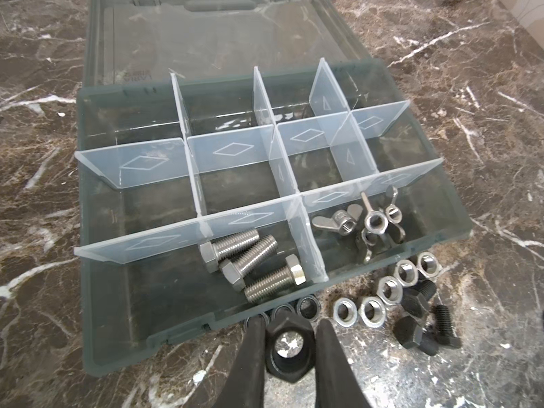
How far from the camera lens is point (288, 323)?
8.8 centimetres

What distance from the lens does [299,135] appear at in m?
0.22

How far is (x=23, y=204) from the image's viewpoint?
0.21 meters

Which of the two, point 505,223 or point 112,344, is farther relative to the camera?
point 505,223

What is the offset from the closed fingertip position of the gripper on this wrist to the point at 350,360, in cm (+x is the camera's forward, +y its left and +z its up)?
(9.5, -6.0, -7.3)

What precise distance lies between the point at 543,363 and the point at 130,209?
412 millimetres

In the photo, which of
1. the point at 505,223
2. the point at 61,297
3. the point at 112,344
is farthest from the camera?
the point at 505,223

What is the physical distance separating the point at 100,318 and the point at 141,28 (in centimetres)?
31.0

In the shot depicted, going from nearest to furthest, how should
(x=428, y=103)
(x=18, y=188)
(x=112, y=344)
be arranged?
(x=112, y=344)
(x=18, y=188)
(x=428, y=103)

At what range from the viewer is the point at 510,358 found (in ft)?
0.65

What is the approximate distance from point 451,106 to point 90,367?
450 mm

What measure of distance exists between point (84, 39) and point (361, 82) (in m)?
0.33

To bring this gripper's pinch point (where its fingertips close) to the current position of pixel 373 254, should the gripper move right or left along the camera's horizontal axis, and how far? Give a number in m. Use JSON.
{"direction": "right", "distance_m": 0.088}

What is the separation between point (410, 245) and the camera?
176 mm

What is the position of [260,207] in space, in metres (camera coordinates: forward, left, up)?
(0.169, 0.007, -0.002)

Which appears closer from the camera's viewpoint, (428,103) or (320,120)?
(320,120)

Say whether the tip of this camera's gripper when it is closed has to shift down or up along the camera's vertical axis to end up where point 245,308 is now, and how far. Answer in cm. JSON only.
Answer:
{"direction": "down", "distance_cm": 2.8}

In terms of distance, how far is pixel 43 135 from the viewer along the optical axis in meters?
0.24

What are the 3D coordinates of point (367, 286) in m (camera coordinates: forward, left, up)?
(0.211, -0.091, -0.073)

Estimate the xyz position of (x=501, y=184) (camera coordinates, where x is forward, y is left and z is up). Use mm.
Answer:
(267, -292, 24)

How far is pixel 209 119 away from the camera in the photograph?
0.26 meters

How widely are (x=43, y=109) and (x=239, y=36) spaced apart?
0.23 metres

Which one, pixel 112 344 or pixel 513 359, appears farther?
pixel 513 359

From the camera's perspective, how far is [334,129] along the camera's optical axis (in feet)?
0.73

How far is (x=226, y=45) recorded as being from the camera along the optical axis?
30.1 centimetres

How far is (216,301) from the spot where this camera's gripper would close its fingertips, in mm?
118

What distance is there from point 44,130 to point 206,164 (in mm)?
162
